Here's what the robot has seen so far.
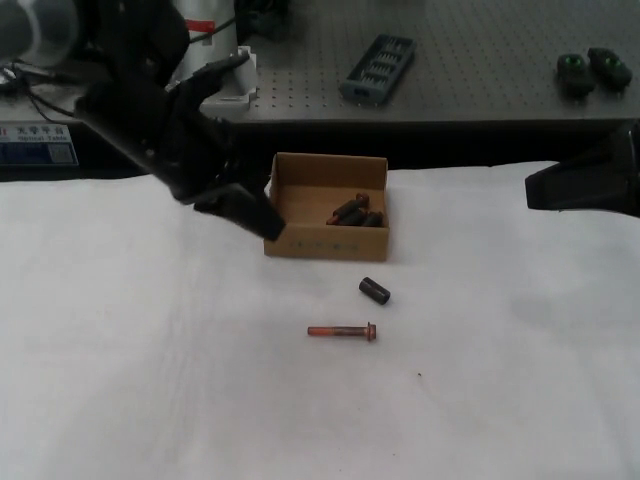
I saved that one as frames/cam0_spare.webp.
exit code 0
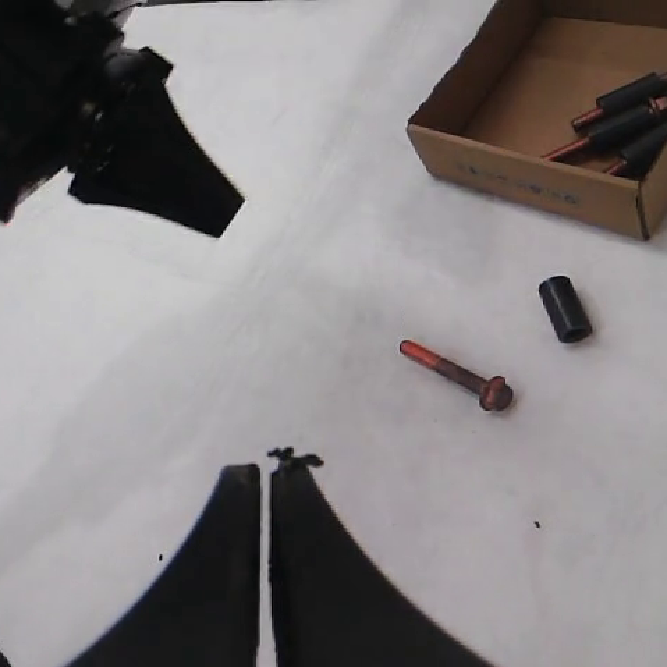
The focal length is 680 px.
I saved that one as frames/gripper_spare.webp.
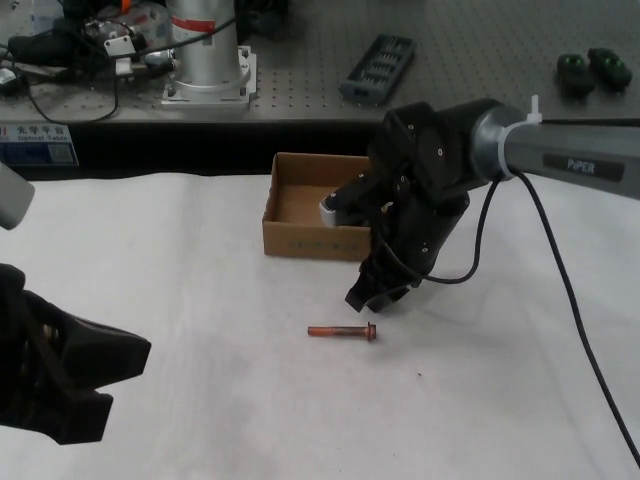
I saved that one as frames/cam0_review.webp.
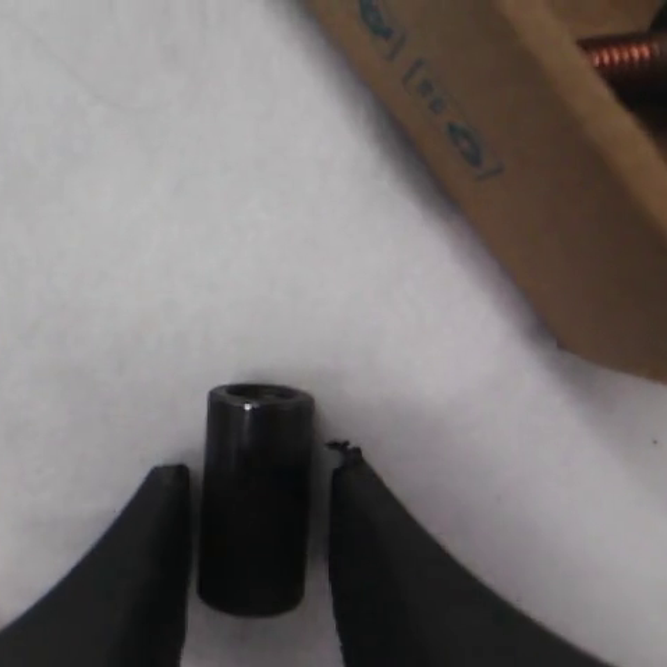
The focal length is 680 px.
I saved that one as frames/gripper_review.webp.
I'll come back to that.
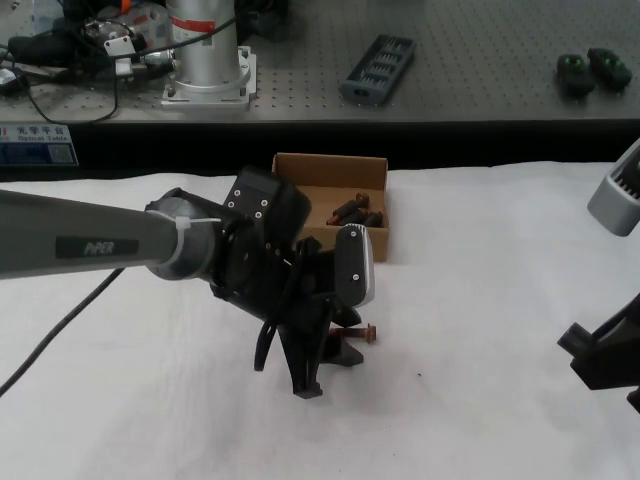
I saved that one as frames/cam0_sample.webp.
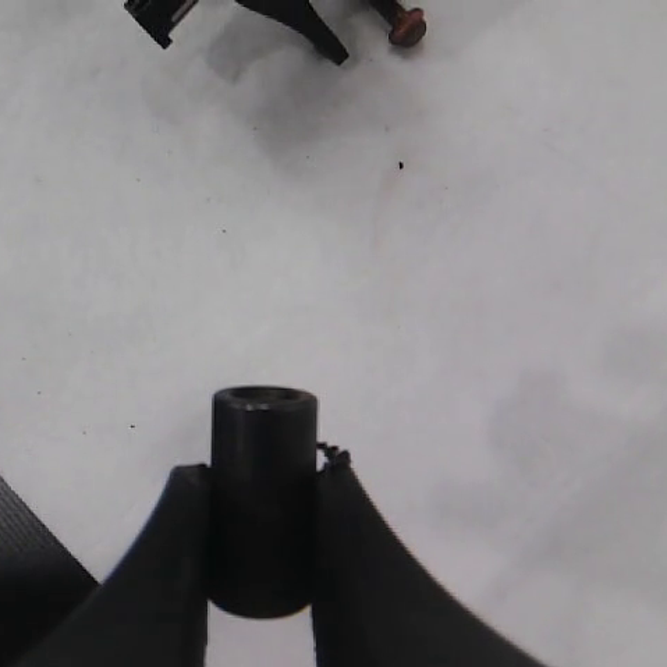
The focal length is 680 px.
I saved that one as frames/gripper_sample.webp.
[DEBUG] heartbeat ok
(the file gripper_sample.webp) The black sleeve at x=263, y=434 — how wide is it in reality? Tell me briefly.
About 15 millimetres.
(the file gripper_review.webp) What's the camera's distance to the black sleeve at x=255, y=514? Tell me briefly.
Somewhere near 110 millimetres.
